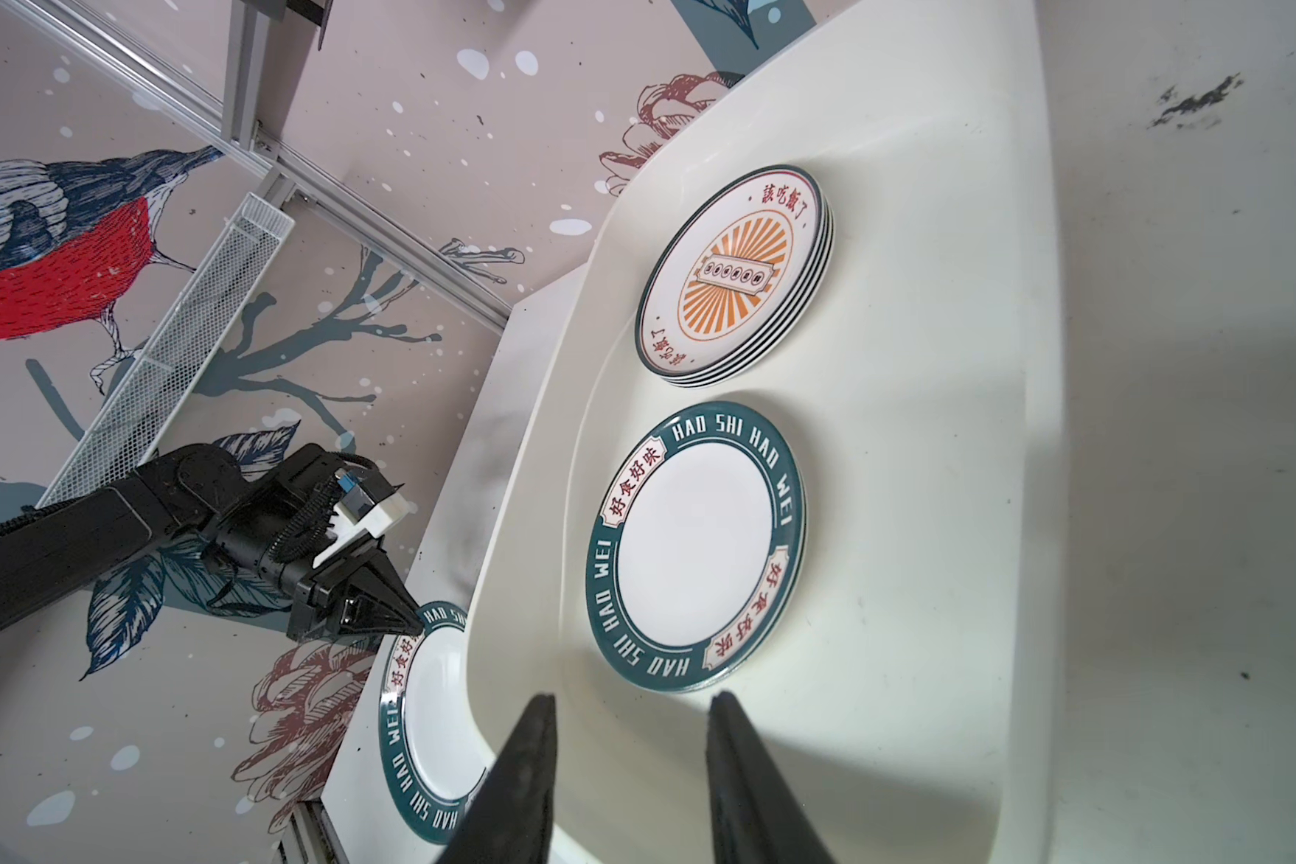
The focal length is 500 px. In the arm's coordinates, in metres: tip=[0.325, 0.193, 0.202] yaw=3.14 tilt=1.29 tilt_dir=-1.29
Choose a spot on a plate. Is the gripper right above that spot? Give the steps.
Plate: at (699, 523)
Where the gripper would land: (956, 799)
Offset right in the picture ≈ -0.102 m
Offset up in the picture ≈ 0.156 m
Picture right, in the arm's axes = (cos(yaw), sin(yaw)) = (cos(3.14), sin(3.14)) = (-1.000, 0.002)
Picture up, in the arm's axes = (-sin(yaw), cos(yaw)) = (-0.002, -1.000)
Move = offset right × picture right + offset up × picture up = -0.102 × (-1.000, 0.002) + 0.156 × (-0.002, -1.000) = (0.102, -0.156) m
Target = tip + move = (0.325, 0.193) + (0.102, -0.156) = (0.427, 0.037) m
Length of the move = √(0.102² + (-0.156)²) = 0.186 m
Lined up (within 0.02 m)? 0.186 ≥ 0.02, so no
